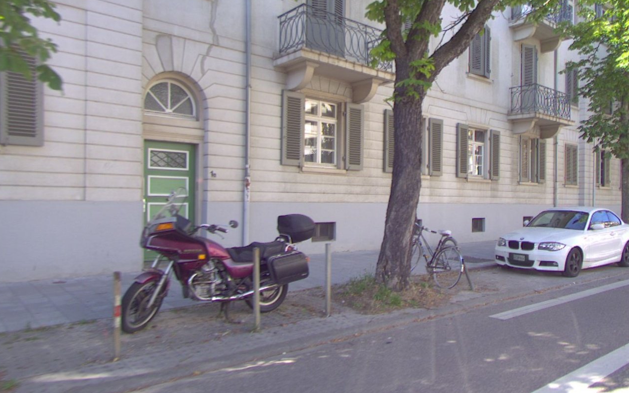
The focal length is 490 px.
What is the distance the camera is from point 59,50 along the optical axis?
4.11 m

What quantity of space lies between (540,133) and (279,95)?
39.5ft

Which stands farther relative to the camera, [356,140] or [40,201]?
[356,140]

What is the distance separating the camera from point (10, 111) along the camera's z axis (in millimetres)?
8010

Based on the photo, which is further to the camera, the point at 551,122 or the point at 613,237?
the point at 551,122

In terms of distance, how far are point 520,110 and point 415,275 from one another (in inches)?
406

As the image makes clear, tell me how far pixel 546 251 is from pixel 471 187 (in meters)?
6.41

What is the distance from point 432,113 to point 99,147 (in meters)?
9.41

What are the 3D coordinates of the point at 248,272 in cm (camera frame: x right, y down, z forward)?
(-78, 88, 596)

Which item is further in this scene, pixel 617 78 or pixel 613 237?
pixel 617 78

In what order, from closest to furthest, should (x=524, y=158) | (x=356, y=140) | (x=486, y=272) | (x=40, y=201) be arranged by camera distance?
(x=40, y=201) < (x=486, y=272) < (x=356, y=140) < (x=524, y=158)

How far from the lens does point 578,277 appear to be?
9344mm

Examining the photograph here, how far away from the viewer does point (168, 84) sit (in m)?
10.2

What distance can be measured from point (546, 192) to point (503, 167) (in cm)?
323

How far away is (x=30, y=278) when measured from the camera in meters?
8.17

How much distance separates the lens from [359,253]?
1195 cm

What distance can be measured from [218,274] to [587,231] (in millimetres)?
7972

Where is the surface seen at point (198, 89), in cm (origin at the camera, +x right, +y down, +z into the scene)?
(-237, -211, 1036)

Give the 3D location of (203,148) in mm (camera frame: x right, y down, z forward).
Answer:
(-2271, -958, 10412)

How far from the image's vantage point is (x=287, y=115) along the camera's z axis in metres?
11.3

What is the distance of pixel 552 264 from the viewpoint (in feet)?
31.1

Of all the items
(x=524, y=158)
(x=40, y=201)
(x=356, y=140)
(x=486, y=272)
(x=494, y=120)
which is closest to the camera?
(x=40, y=201)

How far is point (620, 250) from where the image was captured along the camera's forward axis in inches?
419
